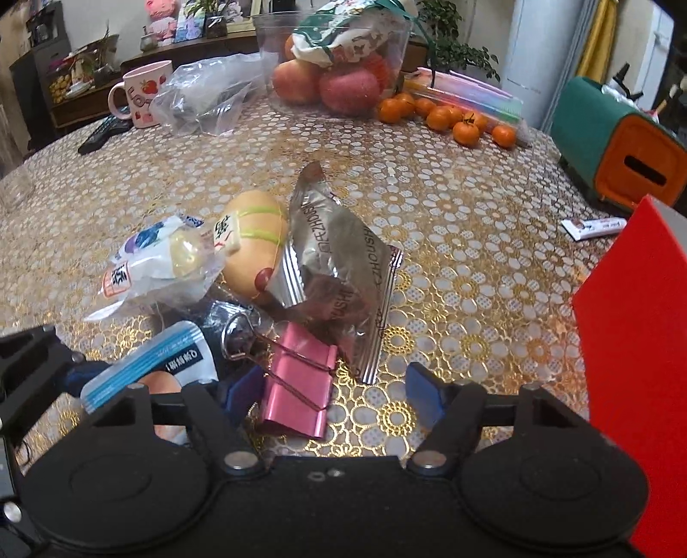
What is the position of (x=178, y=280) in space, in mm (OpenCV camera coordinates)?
(-79, -6, 147)

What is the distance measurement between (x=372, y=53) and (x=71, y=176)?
45.1 centimetres

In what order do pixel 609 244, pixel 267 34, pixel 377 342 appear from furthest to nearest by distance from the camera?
pixel 267 34 > pixel 609 244 > pixel 377 342

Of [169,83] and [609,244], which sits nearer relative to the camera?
[609,244]

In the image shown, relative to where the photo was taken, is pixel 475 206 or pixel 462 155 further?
pixel 462 155

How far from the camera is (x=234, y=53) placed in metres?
1.263

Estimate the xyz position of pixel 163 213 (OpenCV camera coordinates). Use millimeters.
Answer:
(-156, -72, 254)

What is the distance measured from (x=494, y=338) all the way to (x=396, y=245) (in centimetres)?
9.7

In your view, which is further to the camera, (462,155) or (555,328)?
(462,155)

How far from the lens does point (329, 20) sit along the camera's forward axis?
31.2 cm

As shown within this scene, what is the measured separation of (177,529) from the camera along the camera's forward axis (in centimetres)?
3.5

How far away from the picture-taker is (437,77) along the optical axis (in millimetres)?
400

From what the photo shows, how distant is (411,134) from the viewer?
14.27 inches

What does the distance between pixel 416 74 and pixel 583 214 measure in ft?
1.074

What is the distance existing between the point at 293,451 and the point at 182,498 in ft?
0.366

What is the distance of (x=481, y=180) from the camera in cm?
30.5

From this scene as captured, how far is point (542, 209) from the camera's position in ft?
0.927

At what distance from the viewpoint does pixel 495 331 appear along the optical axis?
0.623 feet

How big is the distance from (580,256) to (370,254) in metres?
0.229

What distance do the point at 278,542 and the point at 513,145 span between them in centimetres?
48.2

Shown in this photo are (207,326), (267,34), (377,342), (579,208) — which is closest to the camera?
(207,326)

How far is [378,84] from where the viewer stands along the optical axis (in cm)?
35.9

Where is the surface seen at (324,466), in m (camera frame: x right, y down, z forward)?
(-0.002, 0.032, 0.054)
